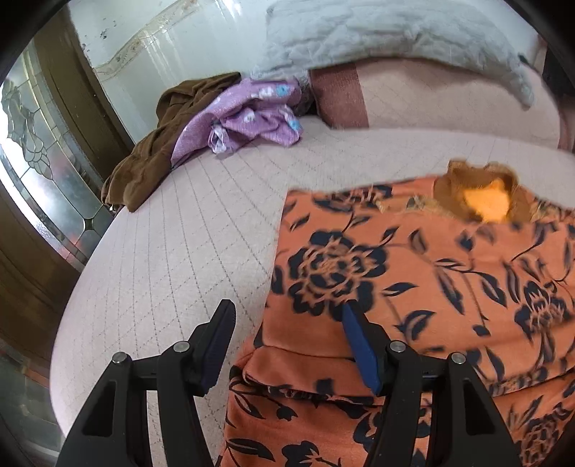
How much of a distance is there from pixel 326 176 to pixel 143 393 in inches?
11.42

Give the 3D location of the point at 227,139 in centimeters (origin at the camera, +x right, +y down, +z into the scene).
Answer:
(-11.0, -19.9, 36.4)

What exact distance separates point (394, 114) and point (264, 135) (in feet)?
0.87

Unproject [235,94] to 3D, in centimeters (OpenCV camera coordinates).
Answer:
(-9.5, -28.4, 33.3)

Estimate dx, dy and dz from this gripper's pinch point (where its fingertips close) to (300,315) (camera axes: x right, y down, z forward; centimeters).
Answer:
(0.9, 1.0, 0.7)

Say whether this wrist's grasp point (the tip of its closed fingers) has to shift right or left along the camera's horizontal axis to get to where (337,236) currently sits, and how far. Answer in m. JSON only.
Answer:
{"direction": "right", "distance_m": 0.039}

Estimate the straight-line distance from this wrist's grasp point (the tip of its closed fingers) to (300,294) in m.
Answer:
0.02

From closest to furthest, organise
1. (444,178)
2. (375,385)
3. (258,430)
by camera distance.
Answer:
1. (375,385)
2. (258,430)
3. (444,178)

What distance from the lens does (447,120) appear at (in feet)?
1.03

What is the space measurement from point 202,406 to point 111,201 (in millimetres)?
558

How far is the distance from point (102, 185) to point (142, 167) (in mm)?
488

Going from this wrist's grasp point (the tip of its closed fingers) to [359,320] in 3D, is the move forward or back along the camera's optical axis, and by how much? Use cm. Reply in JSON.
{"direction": "back", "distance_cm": 3.7}

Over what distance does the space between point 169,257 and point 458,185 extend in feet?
1.20

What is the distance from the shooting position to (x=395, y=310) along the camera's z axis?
0.12 metres

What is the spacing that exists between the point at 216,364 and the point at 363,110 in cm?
46.7

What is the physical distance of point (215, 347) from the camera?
0.08 metres

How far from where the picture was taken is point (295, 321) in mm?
136

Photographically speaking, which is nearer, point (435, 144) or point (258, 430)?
point (258, 430)

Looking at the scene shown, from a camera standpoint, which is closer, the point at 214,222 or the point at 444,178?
the point at 444,178

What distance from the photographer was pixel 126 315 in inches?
8.68

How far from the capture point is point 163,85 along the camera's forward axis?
617 mm

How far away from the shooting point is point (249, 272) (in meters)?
0.21

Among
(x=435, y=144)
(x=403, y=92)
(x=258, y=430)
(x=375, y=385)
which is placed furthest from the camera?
(x=403, y=92)

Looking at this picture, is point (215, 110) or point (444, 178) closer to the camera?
point (444, 178)

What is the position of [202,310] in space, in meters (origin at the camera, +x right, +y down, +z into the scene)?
(-0.082, 0.062, 0.197)

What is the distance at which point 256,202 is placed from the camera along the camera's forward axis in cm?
28.1

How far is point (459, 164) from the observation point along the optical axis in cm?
18.1
